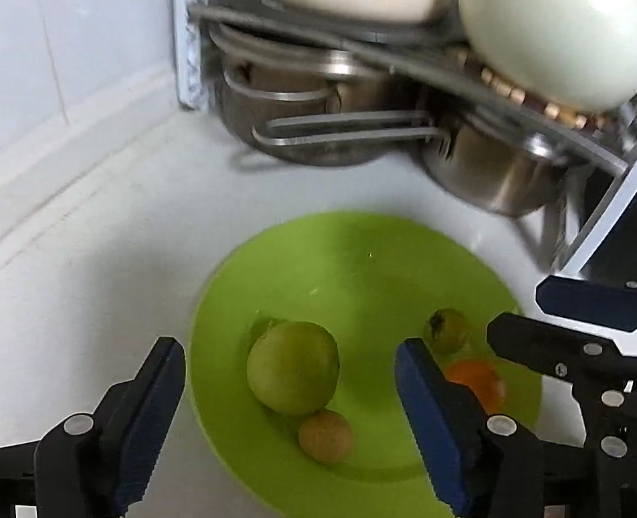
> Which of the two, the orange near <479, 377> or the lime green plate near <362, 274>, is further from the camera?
The lime green plate
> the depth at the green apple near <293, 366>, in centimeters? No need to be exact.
Approx. 19 cm
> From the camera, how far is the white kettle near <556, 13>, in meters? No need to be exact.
Approx. 0.18 m
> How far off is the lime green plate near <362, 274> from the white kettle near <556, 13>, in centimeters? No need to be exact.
Approx. 22 cm
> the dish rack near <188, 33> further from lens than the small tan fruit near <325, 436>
Yes
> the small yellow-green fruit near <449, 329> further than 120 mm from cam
Yes
